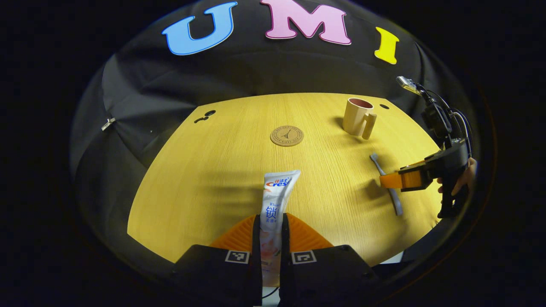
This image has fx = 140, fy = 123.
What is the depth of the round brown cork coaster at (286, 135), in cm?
39.0
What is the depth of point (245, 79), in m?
0.508
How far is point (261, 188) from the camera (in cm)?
25.5
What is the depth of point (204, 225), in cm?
20.0
